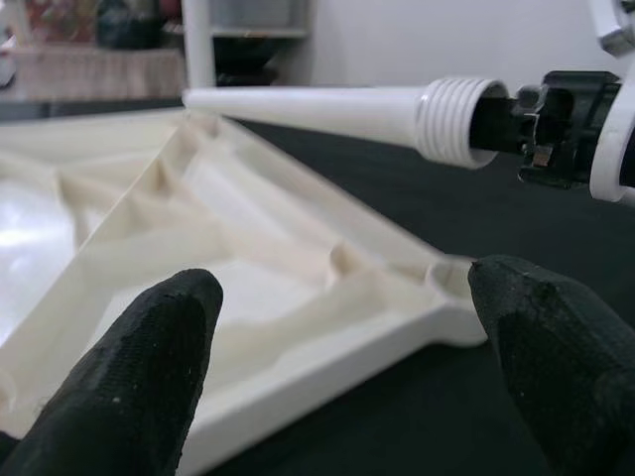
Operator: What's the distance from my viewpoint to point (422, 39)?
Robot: 83.5 cm.
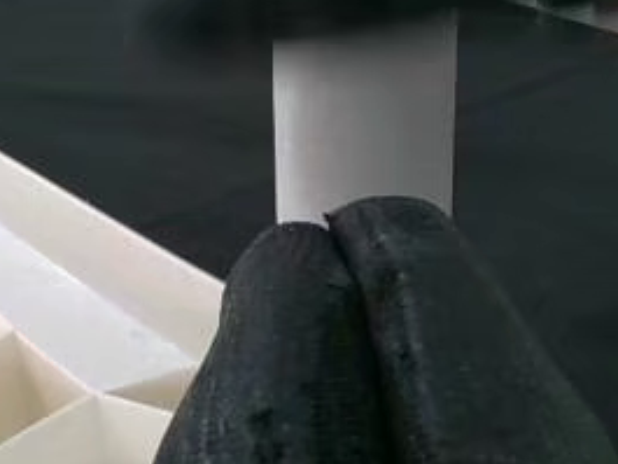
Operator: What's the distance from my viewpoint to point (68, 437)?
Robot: 21.9 cm.
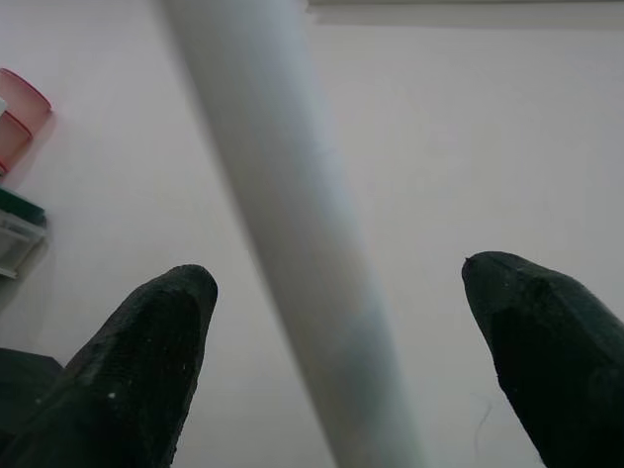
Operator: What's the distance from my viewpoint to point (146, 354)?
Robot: 6.6 cm.
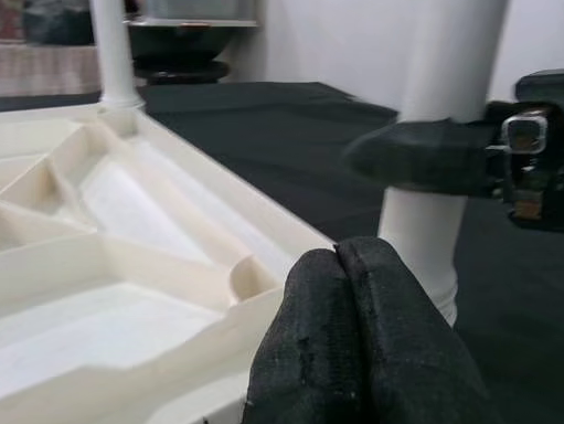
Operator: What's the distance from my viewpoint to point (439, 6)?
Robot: 17.8 cm.
